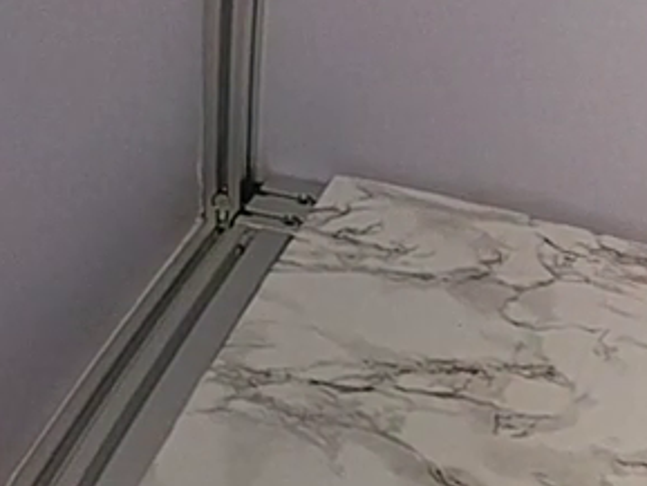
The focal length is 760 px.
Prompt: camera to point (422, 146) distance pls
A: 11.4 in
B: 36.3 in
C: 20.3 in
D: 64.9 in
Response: C

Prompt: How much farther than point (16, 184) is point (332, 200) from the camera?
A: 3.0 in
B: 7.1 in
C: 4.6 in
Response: B

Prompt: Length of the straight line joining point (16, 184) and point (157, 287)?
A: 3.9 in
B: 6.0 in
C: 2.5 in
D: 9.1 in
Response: B

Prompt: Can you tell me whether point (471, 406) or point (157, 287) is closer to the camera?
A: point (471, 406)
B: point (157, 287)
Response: A

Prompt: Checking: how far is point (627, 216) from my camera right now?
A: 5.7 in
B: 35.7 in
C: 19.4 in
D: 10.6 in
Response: C

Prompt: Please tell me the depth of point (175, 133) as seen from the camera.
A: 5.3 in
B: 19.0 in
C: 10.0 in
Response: B

